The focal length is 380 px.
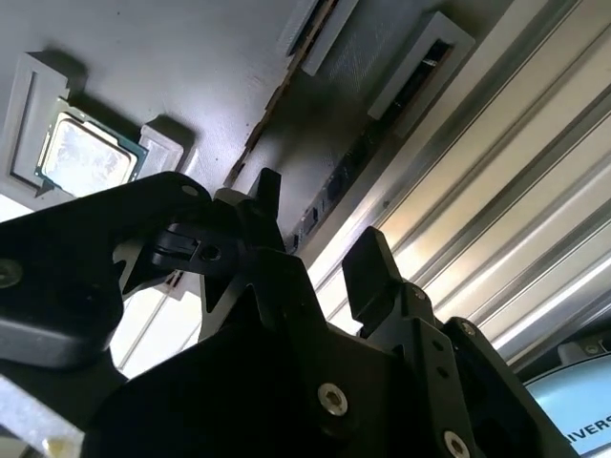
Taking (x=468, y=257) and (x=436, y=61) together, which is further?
(x=468, y=257)

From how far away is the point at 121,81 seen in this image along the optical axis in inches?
5.76

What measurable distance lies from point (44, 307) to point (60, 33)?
0.126 meters

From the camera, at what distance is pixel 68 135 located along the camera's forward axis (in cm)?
14.6

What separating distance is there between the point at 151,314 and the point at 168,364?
161 mm

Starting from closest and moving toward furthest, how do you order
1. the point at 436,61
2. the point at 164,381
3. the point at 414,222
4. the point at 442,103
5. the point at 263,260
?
the point at 164,381 → the point at 263,260 → the point at 436,61 → the point at 442,103 → the point at 414,222

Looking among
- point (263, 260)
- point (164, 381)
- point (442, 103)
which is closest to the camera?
point (164, 381)

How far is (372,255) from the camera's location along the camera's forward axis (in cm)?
13.7

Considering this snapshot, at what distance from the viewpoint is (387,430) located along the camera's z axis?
0.216 ft

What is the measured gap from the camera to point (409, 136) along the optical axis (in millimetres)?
154

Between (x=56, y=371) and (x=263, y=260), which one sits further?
(x=263, y=260)

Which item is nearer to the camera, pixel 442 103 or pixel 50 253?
pixel 50 253

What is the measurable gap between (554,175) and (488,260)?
0.047 m

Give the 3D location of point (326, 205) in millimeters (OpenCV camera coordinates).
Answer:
(9, -10, 161)

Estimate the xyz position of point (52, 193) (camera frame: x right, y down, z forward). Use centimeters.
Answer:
(-11.5, -1.6, 17.1)

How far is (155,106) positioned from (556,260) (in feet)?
0.628

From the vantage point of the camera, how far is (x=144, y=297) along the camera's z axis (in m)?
0.204

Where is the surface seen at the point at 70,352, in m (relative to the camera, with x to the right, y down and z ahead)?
(-0.038, 0.020, 0.061)

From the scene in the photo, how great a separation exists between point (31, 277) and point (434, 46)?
12.1 centimetres

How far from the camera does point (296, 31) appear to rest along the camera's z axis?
0.377 feet

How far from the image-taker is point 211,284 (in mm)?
111

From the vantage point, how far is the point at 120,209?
3.56 inches

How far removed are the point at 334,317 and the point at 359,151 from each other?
0.093 m
